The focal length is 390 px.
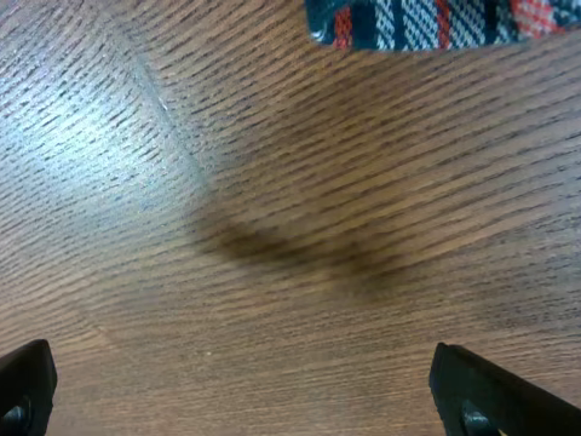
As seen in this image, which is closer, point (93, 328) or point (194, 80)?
point (194, 80)

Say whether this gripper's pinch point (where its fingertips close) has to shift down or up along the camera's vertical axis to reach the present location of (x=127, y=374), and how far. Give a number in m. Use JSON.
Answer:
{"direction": "down", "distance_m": 0.031}

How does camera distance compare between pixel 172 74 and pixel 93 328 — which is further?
pixel 93 328

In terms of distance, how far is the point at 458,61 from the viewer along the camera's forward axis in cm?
8.5

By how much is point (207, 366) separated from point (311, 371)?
0.129 feet

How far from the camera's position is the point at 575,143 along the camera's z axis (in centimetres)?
8.9

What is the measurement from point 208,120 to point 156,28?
0.025 metres

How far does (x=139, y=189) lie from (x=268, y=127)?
4.4 centimetres

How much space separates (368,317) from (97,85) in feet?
0.332

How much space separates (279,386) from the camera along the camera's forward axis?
0.143m

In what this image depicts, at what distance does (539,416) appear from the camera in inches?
2.64

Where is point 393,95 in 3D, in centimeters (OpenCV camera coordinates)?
(2.3, -2.7, 9.0)

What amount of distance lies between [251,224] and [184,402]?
94 millimetres

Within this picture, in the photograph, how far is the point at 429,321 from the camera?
0.118 metres

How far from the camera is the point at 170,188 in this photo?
11.1 centimetres

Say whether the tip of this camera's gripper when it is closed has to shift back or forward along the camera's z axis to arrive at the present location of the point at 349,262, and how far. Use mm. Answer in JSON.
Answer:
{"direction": "forward", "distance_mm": 18}

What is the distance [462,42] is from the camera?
0.078m

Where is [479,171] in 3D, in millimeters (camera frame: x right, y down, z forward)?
(43, -11, 95)

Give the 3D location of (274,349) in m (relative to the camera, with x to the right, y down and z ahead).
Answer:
(-0.006, 0.045, 0.134)

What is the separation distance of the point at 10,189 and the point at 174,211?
6.0 centimetres

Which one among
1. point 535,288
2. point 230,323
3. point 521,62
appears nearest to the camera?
point 521,62

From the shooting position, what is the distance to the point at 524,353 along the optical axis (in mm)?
117

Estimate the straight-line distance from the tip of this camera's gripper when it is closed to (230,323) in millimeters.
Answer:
39

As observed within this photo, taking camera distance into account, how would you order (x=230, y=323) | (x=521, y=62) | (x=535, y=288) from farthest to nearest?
(x=230, y=323) > (x=535, y=288) > (x=521, y=62)

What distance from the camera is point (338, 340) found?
0.418 ft

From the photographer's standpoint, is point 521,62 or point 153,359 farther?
point 153,359

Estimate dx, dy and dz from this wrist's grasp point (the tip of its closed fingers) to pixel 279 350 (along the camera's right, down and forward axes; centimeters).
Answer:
(0.6, 1.1, 4.0)
